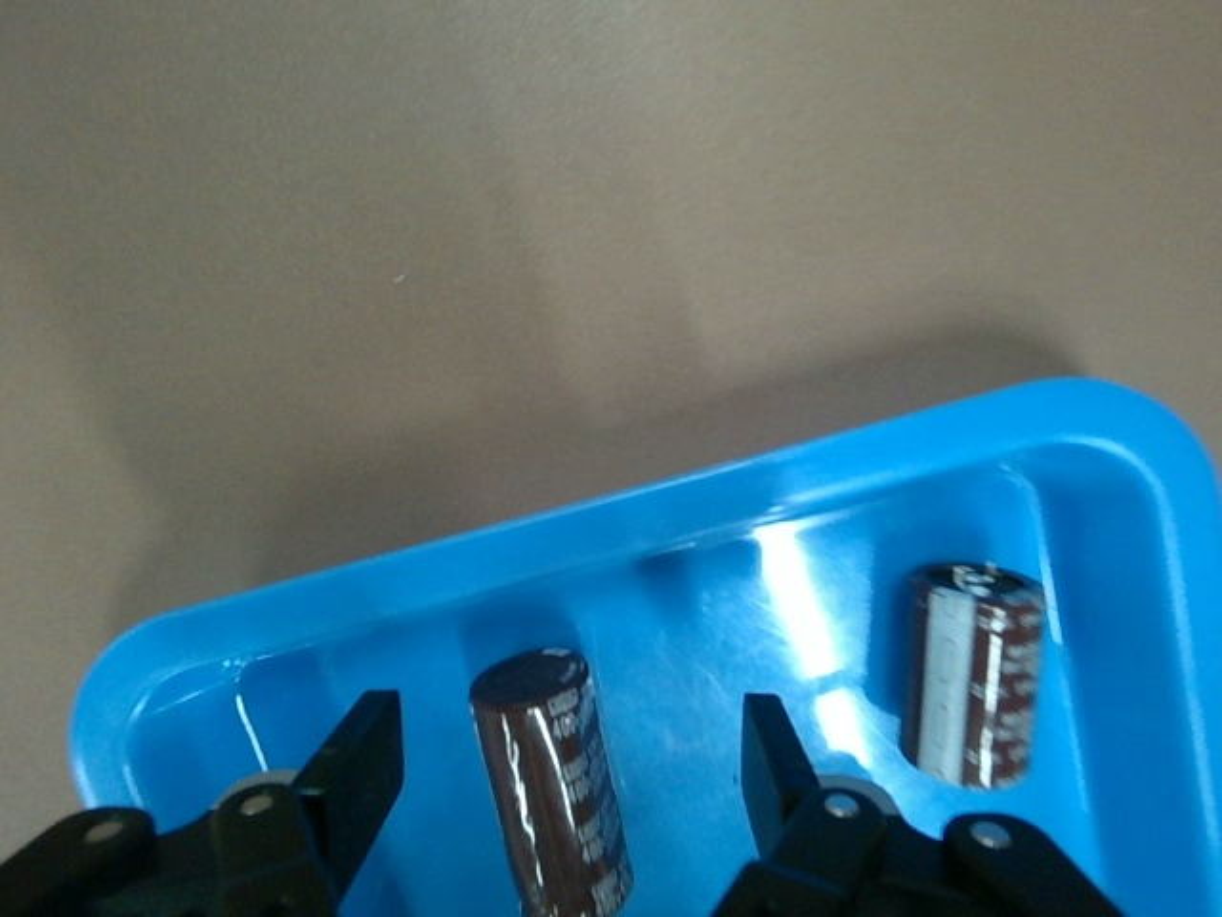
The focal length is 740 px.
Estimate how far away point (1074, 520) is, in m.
0.179
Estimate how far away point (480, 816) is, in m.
0.203
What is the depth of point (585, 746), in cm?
17.4
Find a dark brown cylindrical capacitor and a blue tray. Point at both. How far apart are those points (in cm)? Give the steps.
Dark brown cylindrical capacitor: at (531, 702), depth ~ 16.7 cm
Blue tray: at (707, 587), depth ~ 19.1 cm
Gap in the image plane ~ 4.8 cm
Depth gap = 19.1 - 16.7 = 2.4 cm
Distance = sqrt(gap in the image plane**2 + depth gap**2) = sqrt(4.8**2 + 2.4**2) = 5.4 cm
